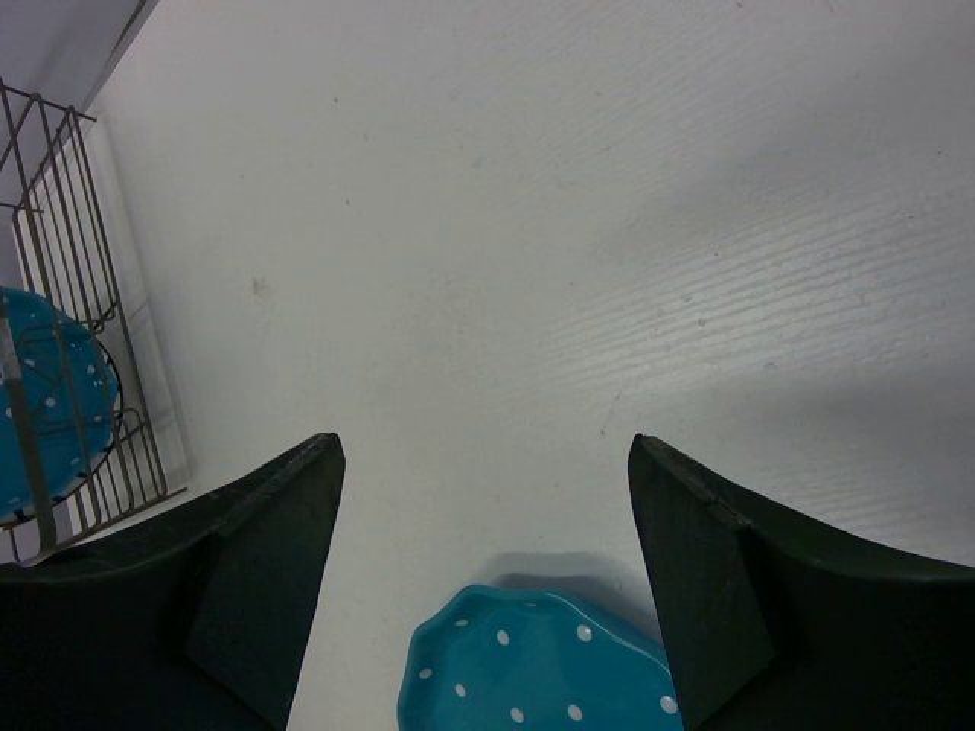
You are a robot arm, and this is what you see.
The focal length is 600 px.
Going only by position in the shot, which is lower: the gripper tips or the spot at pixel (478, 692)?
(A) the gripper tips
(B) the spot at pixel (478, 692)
(B) the spot at pixel (478, 692)
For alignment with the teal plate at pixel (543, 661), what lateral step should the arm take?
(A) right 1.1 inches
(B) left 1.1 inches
(A) right 1.1 inches
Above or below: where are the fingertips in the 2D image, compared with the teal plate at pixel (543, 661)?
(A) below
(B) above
(B) above
